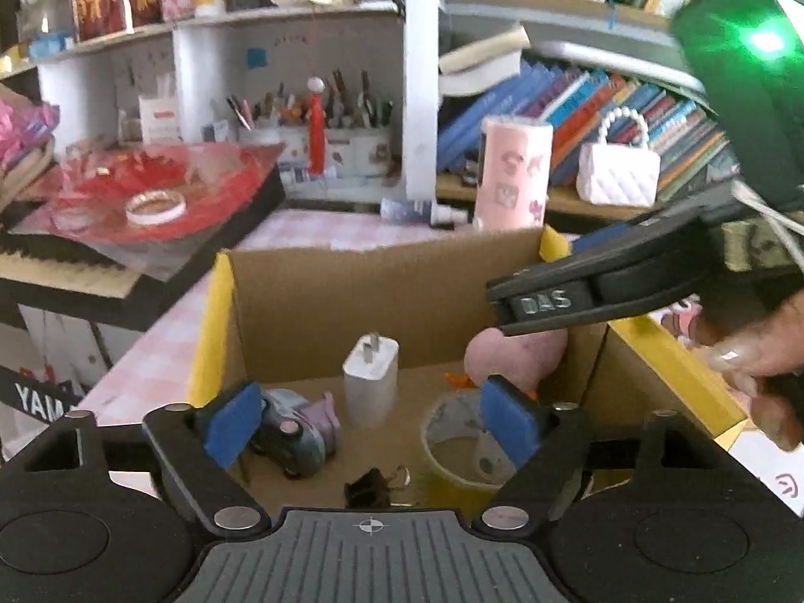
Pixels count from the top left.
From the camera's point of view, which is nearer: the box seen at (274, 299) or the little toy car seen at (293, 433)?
The little toy car, by the look of it.
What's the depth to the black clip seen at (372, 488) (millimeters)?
I'd estimate 247 mm.
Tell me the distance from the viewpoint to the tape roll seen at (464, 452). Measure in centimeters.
Somewhere near 27.1 cm.
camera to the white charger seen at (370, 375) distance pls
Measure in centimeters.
It's roughly 28.4 cm from the lens.
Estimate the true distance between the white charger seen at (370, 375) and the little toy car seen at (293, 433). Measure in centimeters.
I'd say 6.3 cm.
